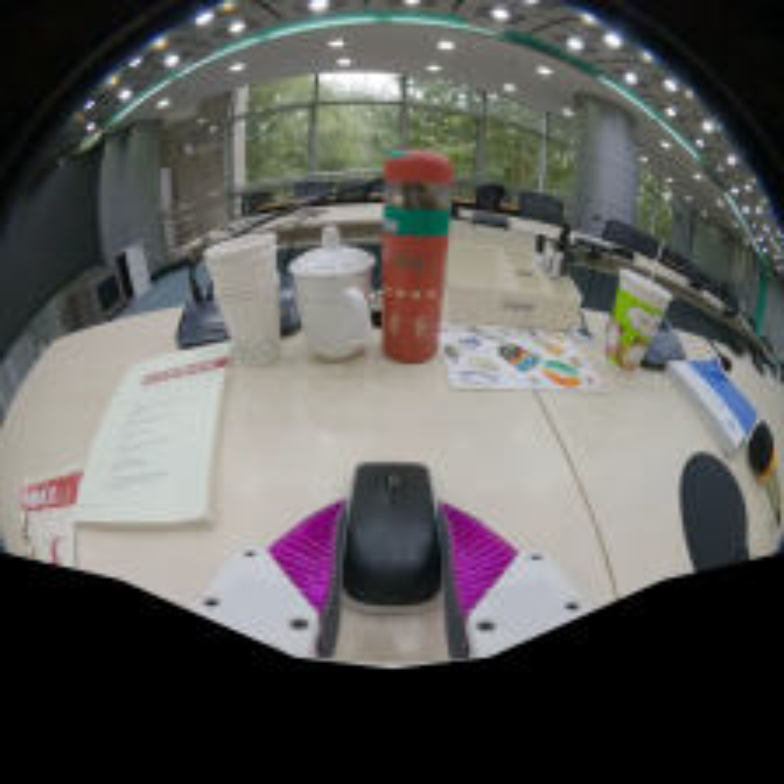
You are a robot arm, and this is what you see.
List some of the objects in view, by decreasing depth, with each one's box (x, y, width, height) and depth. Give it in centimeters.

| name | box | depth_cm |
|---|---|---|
| black office chair | [242, 192, 31, 25] | 346.2 |
| black office chair | [294, 182, 38, 18] | 333.8 |
| black office chair | [518, 189, 46, 39] | 236.6 |
| black office chair | [476, 182, 32, 32] | 223.4 |
| beige storage box | [444, 242, 137, 87] | 42.8 |
| sticker sheet | [441, 326, 168, 66] | 35.7 |
| white paper cup | [217, 287, 63, 81] | 29.4 |
| green paper cup | [606, 270, 66, 101] | 27.9 |
| white lidded mug | [290, 228, 84, 132] | 26.8 |
| white paper cup | [206, 234, 70, 56] | 24.9 |
| red bottle | [382, 150, 70, 214] | 22.4 |
| white paper booklet | [77, 343, 154, 185] | 19.9 |

